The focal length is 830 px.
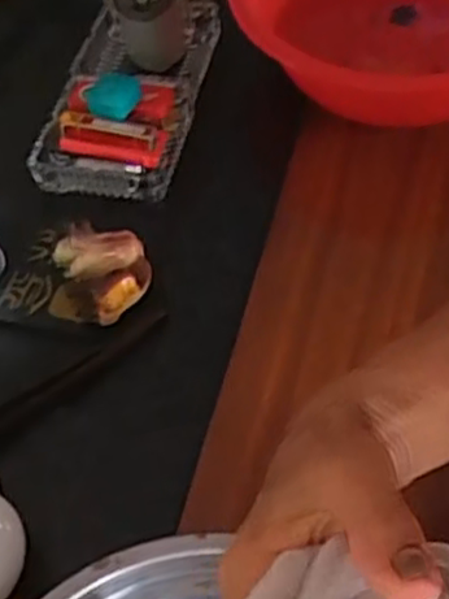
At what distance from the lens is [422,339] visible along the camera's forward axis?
355 mm

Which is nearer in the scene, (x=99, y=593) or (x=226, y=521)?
(x=99, y=593)

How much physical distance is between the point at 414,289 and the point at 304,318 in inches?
3.61

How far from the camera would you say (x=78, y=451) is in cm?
57.8

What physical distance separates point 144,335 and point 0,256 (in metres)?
0.140

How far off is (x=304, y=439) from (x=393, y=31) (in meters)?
0.569

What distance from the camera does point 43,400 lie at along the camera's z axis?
1.965 feet

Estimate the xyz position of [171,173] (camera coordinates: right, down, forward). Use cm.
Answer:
(-4.4, -10.6, 69.4)

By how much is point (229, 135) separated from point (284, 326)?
0.202m

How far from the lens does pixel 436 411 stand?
0.344 m

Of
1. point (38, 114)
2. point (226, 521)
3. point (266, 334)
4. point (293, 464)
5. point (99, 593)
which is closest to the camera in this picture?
point (293, 464)

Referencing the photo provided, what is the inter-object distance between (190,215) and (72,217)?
0.335 feet

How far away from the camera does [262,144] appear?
72.4 cm

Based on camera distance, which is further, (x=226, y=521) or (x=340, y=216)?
(x=340, y=216)

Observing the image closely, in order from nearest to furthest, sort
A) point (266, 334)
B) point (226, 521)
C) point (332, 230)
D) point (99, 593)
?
point (99, 593), point (226, 521), point (266, 334), point (332, 230)

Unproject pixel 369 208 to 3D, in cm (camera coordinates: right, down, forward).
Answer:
(12.0, -7.5, 68.4)

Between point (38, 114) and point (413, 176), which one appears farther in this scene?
point (38, 114)

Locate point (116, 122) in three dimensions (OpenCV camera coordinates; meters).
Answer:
(-0.092, -0.149, 0.696)

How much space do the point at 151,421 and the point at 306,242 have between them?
0.628 ft

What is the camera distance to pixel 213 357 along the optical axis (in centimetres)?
61.9

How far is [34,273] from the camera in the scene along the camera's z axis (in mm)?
666

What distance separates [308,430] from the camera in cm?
30.9

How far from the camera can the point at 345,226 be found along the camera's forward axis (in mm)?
676
